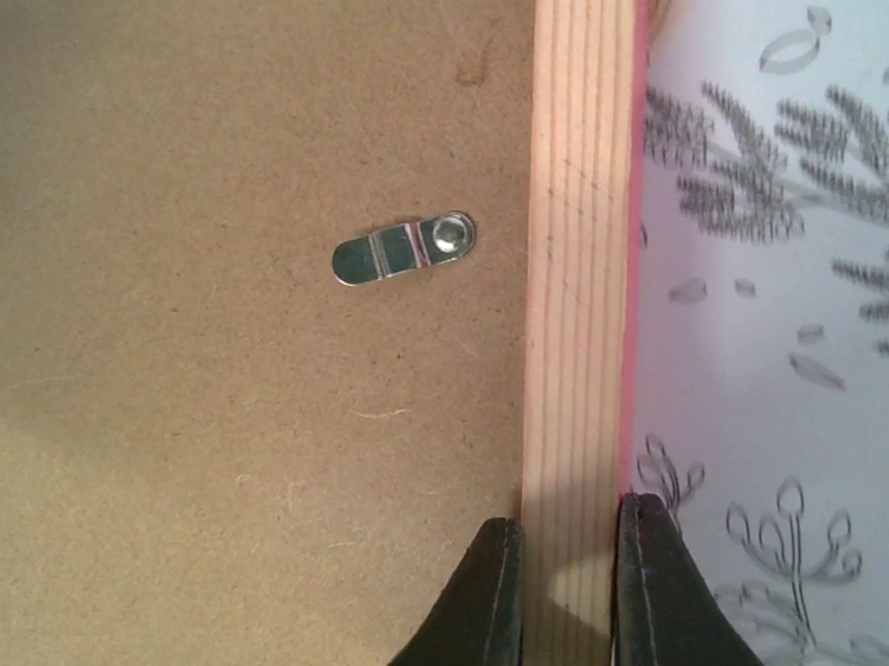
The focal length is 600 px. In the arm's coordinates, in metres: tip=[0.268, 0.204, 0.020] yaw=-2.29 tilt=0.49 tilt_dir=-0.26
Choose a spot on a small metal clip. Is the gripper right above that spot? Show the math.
Small metal clip: pixel (409, 246)
Going straight down, the gripper lands at: (543, 550)
Offset right in the image: about -0.025 m
Offset up in the image: about 0.050 m
Image right, in the arm's axes = (cos(yaw), sin(yaw)) = (cos(-2.29), sin(-2.29)) = (-0.659, -0.752)
Image up, in the arm's axes = (-sin(yaw), cos(yaw)) = (0.752, -0.659)
Move = offset right * image right + offset up * image up = -0.025 * (-0.659, -0.752) + 0.050 * (0.752, -0.659) = (0.054, -0.014) m
Goal = tip + move = (0.268, 0.204) + (0.054, -0.014) = (0.322, 0.190) m
Length of the move = sqrt(0.054^2 + (-0.014)^2) = 0.056 m
Lined up (within 0.02 m)? 0.056 >= 0.02, so no
